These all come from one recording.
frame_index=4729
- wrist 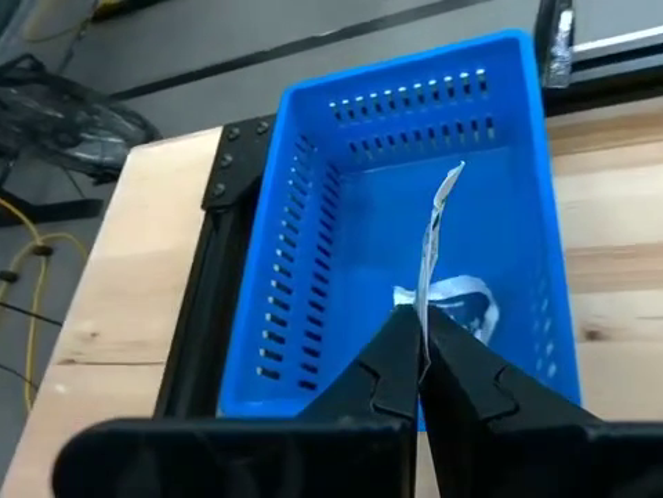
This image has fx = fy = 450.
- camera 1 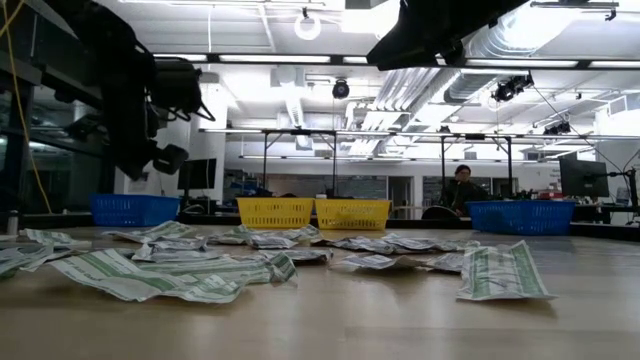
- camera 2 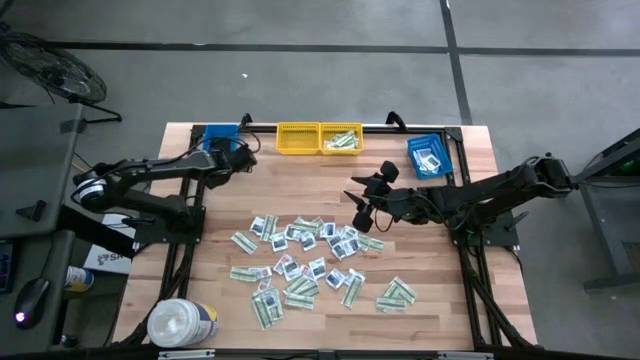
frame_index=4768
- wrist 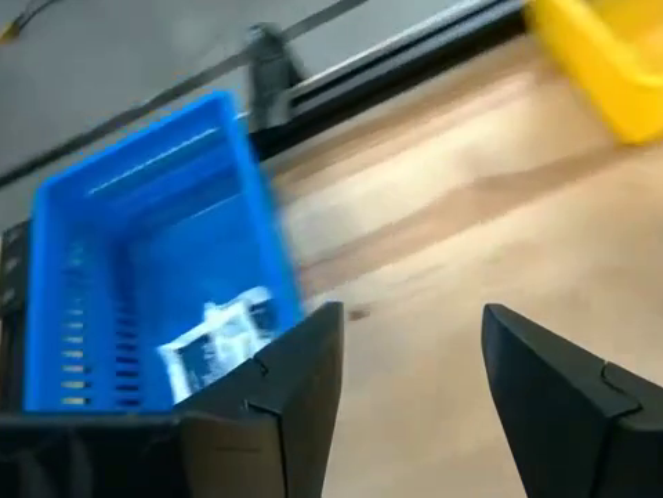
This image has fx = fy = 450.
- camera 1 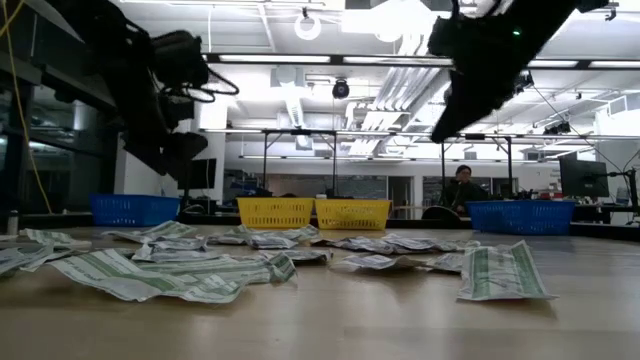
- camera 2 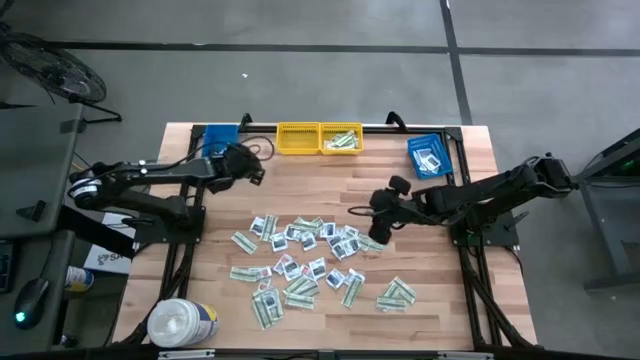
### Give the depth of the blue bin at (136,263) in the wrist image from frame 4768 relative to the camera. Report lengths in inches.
10 inches

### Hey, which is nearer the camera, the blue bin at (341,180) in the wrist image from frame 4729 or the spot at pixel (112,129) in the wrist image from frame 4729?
the blue bin at (341,180) in the wrist image from frame 4729

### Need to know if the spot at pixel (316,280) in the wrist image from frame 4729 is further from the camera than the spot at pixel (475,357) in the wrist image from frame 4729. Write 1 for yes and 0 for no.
1

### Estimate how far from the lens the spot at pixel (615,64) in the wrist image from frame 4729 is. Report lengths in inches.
8 inches

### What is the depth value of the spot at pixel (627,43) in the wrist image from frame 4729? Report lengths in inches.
8 inches

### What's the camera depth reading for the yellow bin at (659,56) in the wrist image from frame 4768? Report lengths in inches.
8 inches

